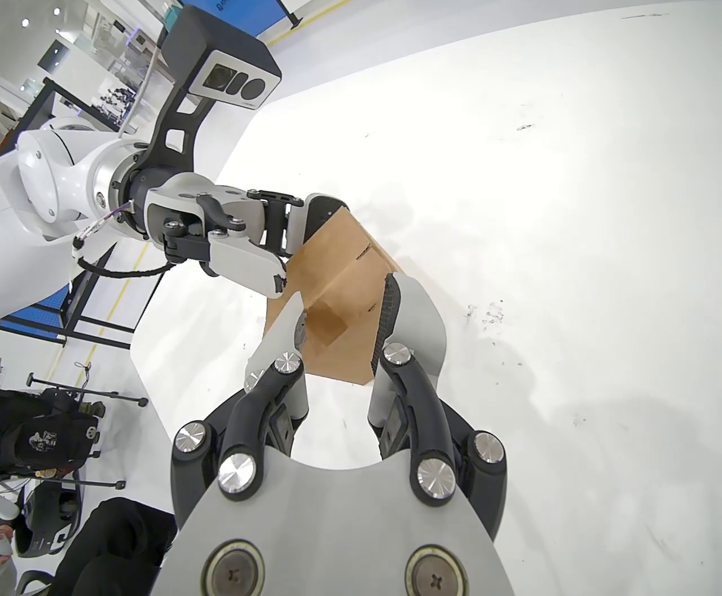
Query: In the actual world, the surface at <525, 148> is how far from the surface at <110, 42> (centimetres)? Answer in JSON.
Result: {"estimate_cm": 497.2}
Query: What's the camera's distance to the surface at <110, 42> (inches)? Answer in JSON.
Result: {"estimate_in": 114.8}
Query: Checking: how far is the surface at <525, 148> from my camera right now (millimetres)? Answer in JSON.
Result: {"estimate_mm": 208}
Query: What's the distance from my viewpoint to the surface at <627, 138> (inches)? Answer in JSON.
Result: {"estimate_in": 6.5}
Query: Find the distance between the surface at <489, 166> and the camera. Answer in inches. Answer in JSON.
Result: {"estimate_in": 8.7}
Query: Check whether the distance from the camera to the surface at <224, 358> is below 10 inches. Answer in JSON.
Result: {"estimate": false}
